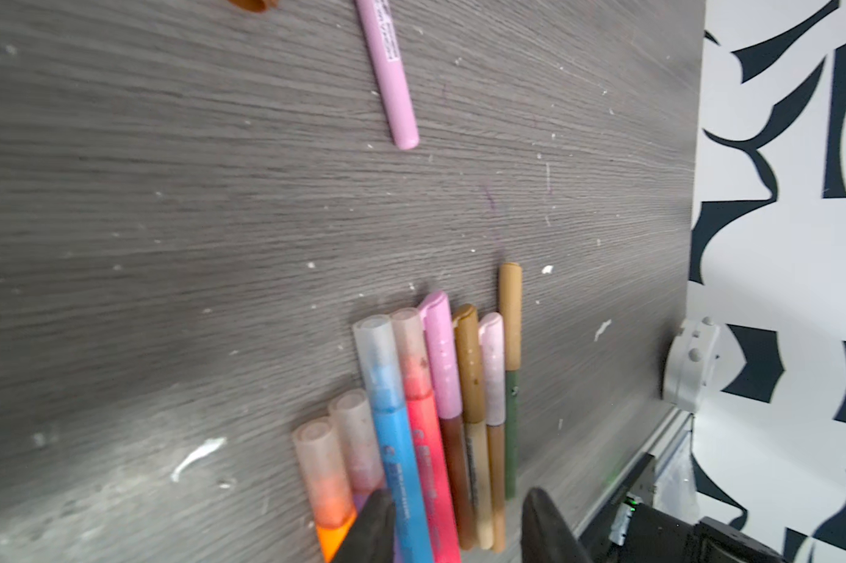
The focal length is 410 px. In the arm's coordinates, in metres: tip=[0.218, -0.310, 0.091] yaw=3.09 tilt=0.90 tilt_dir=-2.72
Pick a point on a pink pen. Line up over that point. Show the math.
Pink pen: at (434, 308)
Going straight down, the gripper lands at: (282, 418)
Error right in the picture ~ 0.066 m
Error up in the picture ~ 0.030 m
Picture right, in the arm's axes = (cos(yaw), sin(yaw)) = (cos(3.09), sin(3.09)) = (-0.999, 0.052)
Picture up, in the arm's axes = (-sin(yaw), cos(yaw)) = (-0.052, -0.999)
Move = error right * picture right + error up * picture up = 0.066 * (-0.999, 0.052) + 0.030 * (-0.052, -0.999) = (-0.067, -0.027) m
Goal = tip + move = (0.218, -0.310) + (-0.067, -0.027) = (0.151, -0.337) m
Distance to move = sqrt((-0.067)**2 + (-0.027)**2) = 0.072 m
Lined up to begin with (within 0.02 m)? 0.072 >= 0.02, so no
